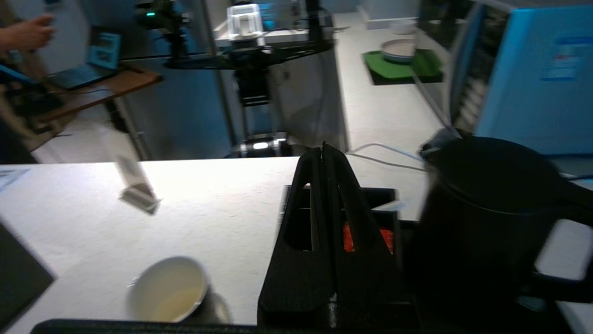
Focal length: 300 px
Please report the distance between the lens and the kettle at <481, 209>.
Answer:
about 25.6 cm
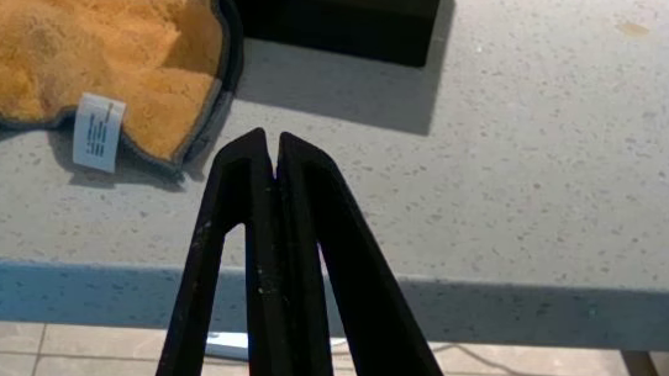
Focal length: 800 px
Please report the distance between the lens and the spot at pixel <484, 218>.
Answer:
about 36.0 cm
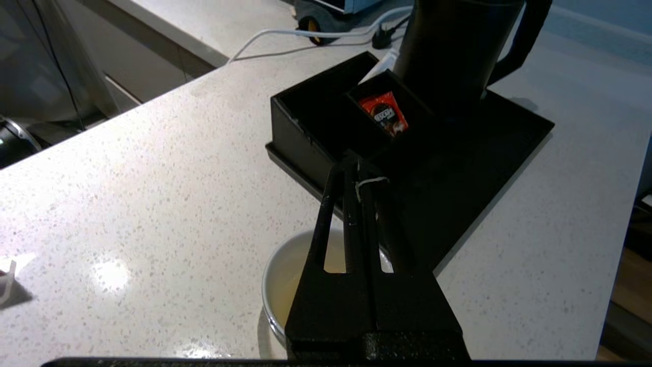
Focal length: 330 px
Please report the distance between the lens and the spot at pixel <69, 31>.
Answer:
about 114.6 cm
